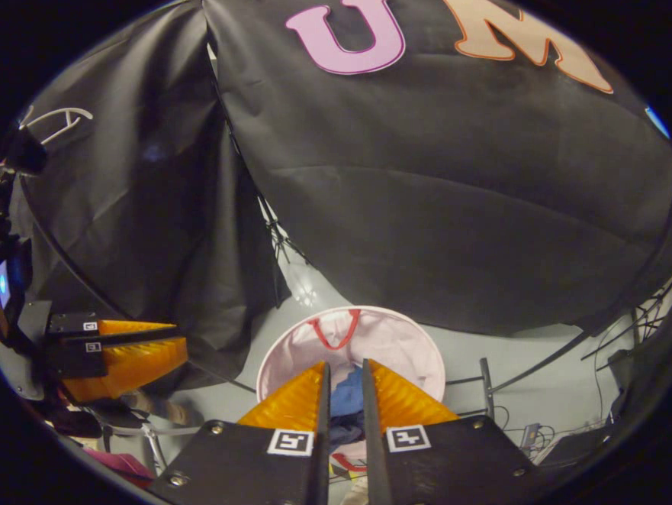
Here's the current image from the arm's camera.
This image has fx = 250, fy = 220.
camera depth of point (x=352, y=211): 25 inches
Euclidean distance point (x=352, y=211) to point (x=345, y=111): 12 inches
point (x=483, y=200) depth from viewpoint: 17 inches
